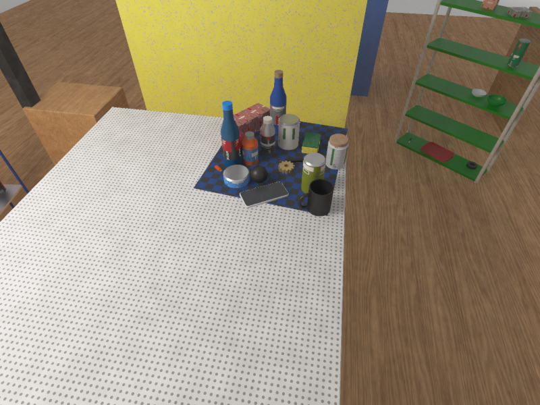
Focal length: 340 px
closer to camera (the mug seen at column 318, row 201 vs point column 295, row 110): the mug seen at column 318, row 201
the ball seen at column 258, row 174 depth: 1068 mm
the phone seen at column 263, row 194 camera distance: 1059 mm
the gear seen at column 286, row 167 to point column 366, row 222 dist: 1009 mm
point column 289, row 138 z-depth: 1193 mm
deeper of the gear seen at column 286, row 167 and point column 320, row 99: point column 320, row 99
